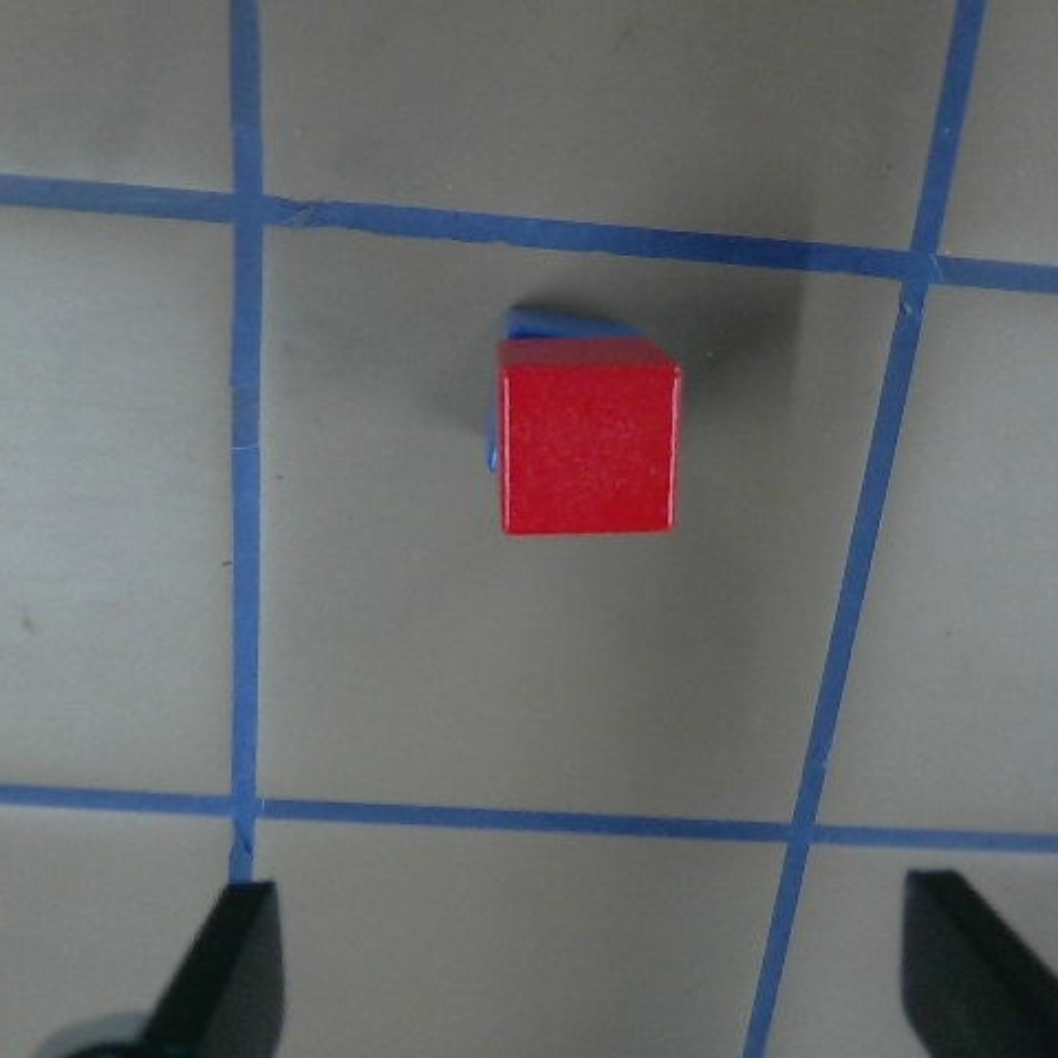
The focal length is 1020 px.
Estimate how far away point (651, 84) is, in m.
0.34
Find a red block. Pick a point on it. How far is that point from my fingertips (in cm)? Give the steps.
Where the fingertips would meet: pixel (586, 905), depth ~ 16.0 cm
Red block: pixel (589, 406), depth ~ 27.1 cm
Ahead = object depth - fingertip depth = 27.1 - 16.0 = 11.1 cm
Right of the fingertips ~ 0.8 cm
Down from the fingertips ~ -9.1 cm
Total distance = sqrt(ahead**2 + right**2 + down**2) = sqrt(11.1**2 + 0.8**2 + (-9.1)**2) = 14.4 cm
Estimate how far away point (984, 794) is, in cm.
44.1
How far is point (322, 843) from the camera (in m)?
0.43
